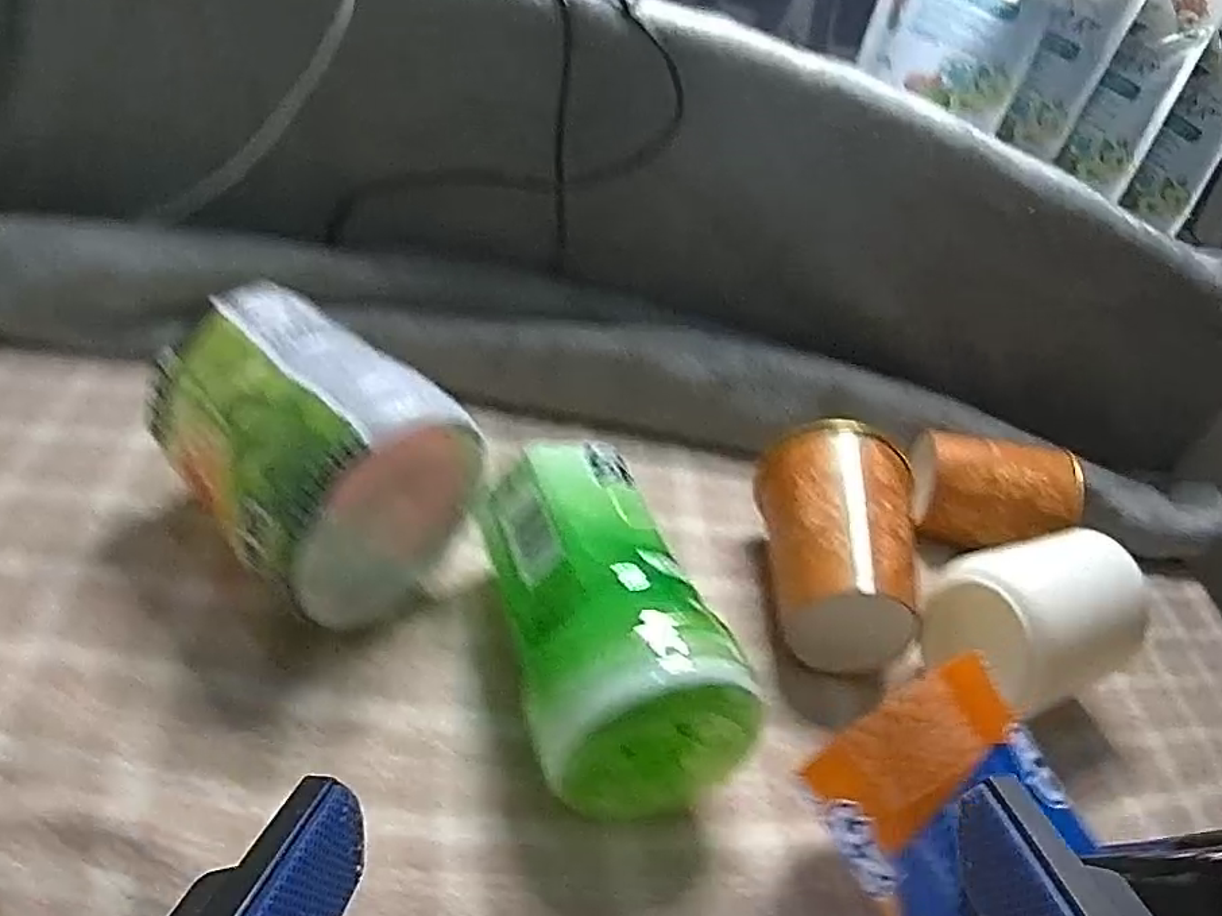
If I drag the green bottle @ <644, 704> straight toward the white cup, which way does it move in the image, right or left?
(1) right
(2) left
(1) right
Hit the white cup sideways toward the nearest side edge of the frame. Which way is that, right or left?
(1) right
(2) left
(1) right
